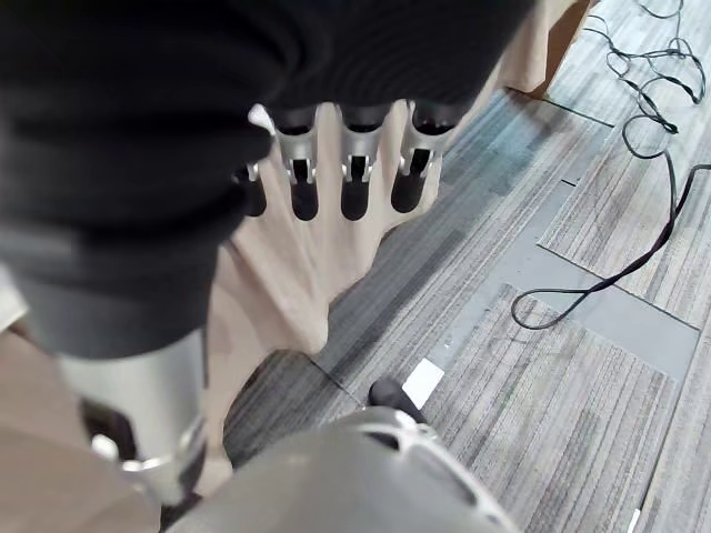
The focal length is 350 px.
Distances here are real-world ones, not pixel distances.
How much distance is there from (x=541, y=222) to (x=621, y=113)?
0.46 meters

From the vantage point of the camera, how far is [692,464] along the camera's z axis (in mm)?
542

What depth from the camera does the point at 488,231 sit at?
0.77 meters

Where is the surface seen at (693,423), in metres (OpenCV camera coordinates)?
(0.572, 0.227, 0.569)

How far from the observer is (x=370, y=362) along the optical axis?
0.64m

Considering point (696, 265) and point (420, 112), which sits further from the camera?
point (696, 265)

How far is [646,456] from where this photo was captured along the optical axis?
0.55m

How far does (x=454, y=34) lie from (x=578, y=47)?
1.41 metres

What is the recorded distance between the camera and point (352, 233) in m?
0.45

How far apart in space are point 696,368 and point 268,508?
81.4 cm

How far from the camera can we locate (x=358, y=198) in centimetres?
17.9

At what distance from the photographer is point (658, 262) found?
71.5 centimetres

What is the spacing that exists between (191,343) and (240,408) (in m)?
0.60

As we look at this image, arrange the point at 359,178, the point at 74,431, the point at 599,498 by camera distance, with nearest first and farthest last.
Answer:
the point at 359,178
the point at 74,431
the point at 599,498

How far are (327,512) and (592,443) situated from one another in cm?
63.1

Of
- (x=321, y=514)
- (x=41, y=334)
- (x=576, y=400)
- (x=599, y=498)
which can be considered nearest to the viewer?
(x=41, y=334)

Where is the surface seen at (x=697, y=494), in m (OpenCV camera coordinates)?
(0.535, 0.319, 0.521)

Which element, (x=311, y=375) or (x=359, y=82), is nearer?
(x=359, y=82)

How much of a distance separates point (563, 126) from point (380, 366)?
0.81 m

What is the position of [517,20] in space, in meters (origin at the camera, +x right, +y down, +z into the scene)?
(0.032, -0.051, 0.066)

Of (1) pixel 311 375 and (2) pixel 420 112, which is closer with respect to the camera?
(2) pixel 420 112

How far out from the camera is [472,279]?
0.71m

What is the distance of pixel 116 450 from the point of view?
0.250 feet
